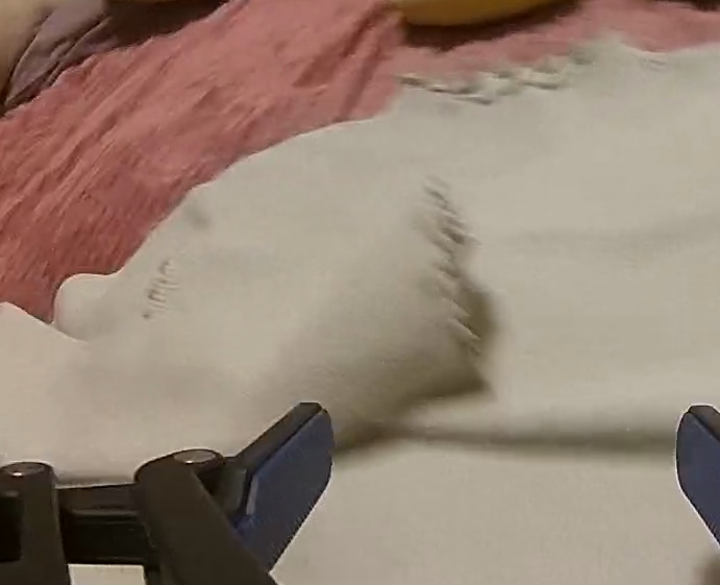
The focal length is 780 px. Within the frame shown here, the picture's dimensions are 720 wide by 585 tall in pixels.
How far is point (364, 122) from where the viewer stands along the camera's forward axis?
1.342 feet

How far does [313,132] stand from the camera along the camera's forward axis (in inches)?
16.67

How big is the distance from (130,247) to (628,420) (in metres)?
0.35

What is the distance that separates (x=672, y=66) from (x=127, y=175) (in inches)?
15.29

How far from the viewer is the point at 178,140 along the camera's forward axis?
0.56 m

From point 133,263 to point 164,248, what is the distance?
0.086 ft

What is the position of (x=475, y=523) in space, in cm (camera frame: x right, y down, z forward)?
(3.1, 6.6, 21.2)

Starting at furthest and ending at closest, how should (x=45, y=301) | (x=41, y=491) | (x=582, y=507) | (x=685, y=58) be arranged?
(x=45, y=301), (x=685, y=58), (x=582, y=507), (x=41, y=491)

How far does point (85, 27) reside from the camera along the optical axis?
0.89 m

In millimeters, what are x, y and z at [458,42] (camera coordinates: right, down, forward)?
(57, -151, 450)

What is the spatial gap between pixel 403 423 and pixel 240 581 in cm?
18.0

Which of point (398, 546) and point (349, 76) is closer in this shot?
point (398, 546)

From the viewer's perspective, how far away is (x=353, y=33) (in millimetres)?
534

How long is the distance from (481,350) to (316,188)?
0.16 meters

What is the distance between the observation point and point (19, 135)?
0.80m

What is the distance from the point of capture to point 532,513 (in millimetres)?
205

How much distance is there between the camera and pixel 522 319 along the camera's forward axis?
26.0 centimetres

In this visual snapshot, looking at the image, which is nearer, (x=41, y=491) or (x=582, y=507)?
(x=41, y=491)

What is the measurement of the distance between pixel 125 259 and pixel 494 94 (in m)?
0.24

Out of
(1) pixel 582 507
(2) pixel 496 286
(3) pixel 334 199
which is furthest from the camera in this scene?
(3) pixel 334 199

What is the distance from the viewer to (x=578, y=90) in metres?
0.34

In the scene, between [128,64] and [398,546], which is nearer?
[398,546]

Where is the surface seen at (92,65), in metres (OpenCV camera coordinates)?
(-0.330, -0.263, 0.872)
